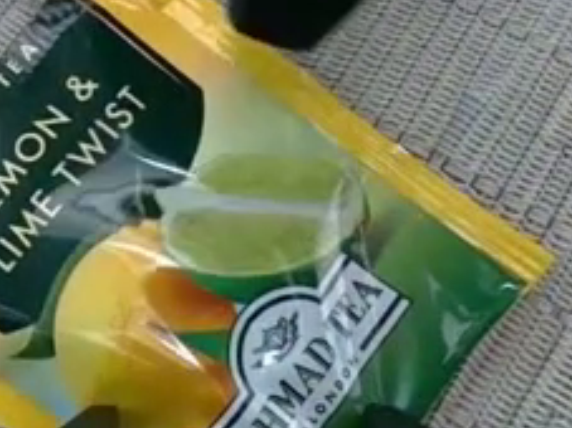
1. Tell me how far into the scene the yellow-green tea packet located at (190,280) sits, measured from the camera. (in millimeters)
108 mm
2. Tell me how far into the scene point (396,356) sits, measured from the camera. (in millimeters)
111 mm
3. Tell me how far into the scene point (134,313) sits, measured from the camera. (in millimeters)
106 mm
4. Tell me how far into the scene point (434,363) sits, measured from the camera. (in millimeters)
112 mm
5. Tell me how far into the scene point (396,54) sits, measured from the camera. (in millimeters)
131 mm
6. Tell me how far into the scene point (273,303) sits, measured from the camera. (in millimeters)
109 mm
